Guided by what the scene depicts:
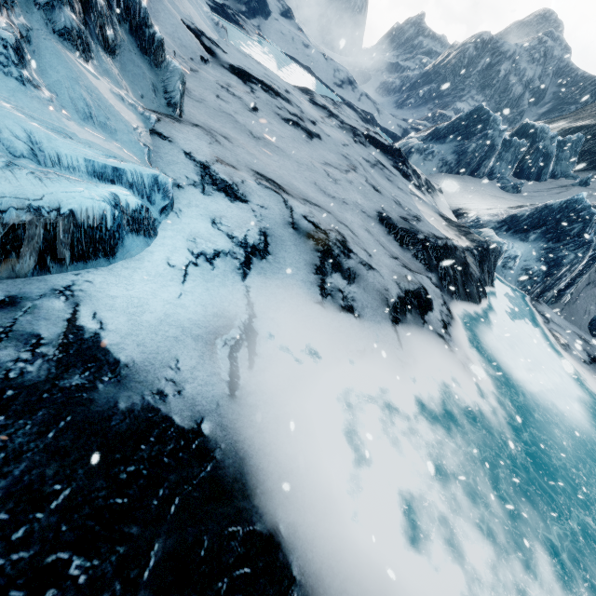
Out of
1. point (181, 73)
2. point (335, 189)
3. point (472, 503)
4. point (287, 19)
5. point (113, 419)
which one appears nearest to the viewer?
point (113, 419)

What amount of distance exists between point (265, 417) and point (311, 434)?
2.35 ft

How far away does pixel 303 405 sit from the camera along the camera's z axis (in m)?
4.05

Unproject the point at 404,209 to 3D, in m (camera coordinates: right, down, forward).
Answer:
(4.58, -3.82, 12.79)

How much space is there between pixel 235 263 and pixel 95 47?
181 inches

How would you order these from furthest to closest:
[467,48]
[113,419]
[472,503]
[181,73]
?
[467,48] > [181,73] > [472,503] > [113,419]

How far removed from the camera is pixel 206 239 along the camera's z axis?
4.76 meters

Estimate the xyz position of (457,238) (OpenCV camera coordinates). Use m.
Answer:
(7.83, -2.90, 14.62)

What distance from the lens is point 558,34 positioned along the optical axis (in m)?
65.3

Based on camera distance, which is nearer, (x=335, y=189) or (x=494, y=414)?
(x=494, y=414)

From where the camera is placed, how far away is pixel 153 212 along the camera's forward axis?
4418mm

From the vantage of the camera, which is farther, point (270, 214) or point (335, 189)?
point (335, 189)

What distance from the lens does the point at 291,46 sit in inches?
1631

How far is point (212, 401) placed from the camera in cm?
320

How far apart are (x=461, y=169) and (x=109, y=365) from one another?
1313 inches

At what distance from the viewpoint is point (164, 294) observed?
3.74 meters

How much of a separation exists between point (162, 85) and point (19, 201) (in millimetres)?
5681

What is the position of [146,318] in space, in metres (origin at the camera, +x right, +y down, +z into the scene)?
(-1.71, 0.24, 3.37)

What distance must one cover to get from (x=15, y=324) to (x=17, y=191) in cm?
118

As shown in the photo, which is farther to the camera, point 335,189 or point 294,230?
point 335,189

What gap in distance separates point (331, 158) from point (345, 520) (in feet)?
42.7

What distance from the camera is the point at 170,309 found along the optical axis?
3.65 m

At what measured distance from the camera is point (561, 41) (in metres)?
64.9
